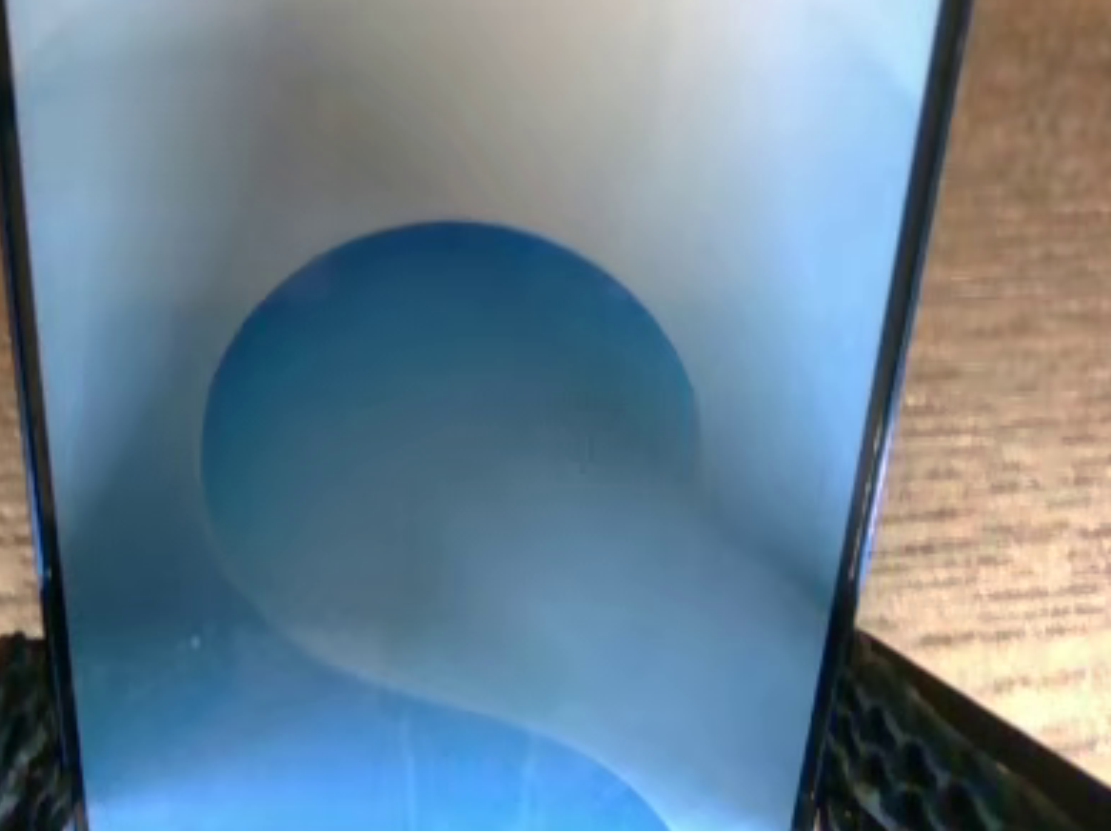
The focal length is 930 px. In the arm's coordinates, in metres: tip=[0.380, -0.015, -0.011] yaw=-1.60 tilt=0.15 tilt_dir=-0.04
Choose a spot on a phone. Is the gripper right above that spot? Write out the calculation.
Phone: pixel (469, 118)
Spot straight below the gripper: (441, 687)
Gap right in the picture ≈ 0.002 m
Gap up in the picture ≈ 0.056 m
Picture right, in the arm's axes = (cos(yaw), sin(yaw)) = (cos(-1.60), sin(-1.60)) = (-0.029, -1.000)
Picture up, in the arm's axes = (-sin(yaw), cos(yaw)) = (1.000, -0.029)
Move = gap right * picture right + gap up * picture up = 0.002 * (-0.029, -1.000) + 0.056 * (1.000, -0.029) = (0.056, -0.004) m
Target = tip + move = (0.380, -0.015) + (0.056, -0.004) = (0.436, -0.019) m
Distance to move = sqrt(0.056^2 + (-0.004)^2) = 0.056 m
Lined up (within 0.02 m)? 0.056 >= 0.02, so no
